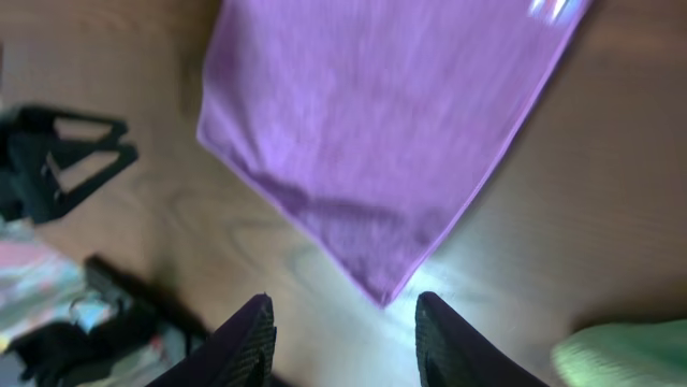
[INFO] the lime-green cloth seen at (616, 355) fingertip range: 19.9 cm.
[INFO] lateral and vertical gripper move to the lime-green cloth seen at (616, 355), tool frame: 15.9 cm to the right; 9.7 cm down.
